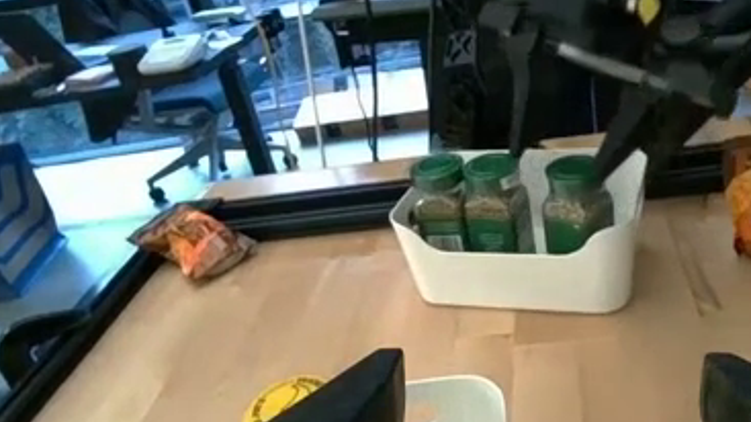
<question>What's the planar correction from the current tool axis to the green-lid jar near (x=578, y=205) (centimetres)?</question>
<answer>6.3cm right / 7.0cm down</answer>
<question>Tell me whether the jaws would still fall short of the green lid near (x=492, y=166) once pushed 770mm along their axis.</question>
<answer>no</answer>
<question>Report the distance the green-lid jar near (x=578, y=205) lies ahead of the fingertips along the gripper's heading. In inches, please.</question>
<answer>roughly 15.0in</answer>
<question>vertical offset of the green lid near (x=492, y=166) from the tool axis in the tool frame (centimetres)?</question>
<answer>4.8cm down</answer>
